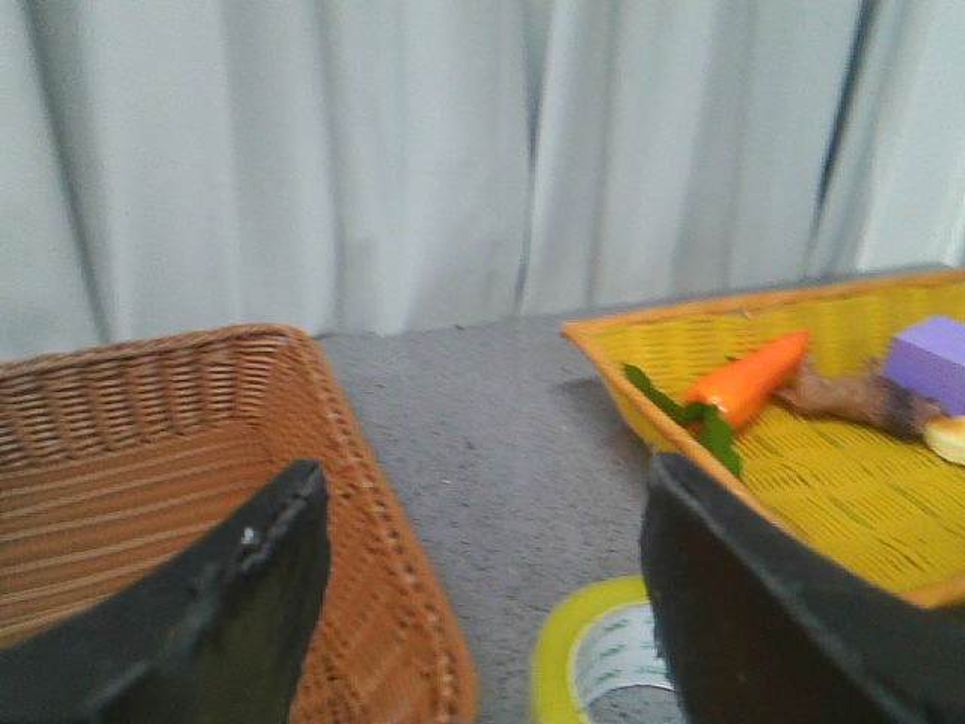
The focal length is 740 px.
Hit the yellow basket near [869, 498] sideways toward the farthest side edge of the frame. Which way is that, right or left? left
After a quarter turn to the right, which edge would the yellow basket near [869, 498] be closer to, the bottom or top? bottom
With fake shallow focus locked on the nearest part of the scene, which of the carrot near [739, 385] or the tape near [594, 649] would look crisper? the tape
Which side of the tape near [594, 649], right or left, should a spoon go if it must sit between the tape near [594, 649] and the carrot near [739, 385] in the picture? right
Would a gripper nudging the carrot near [739, 385] straight to the image's vertical midline push it left or right? left
Is the tape near [594, 649] in the direction the gripper goes when it moves left in the camera image? no
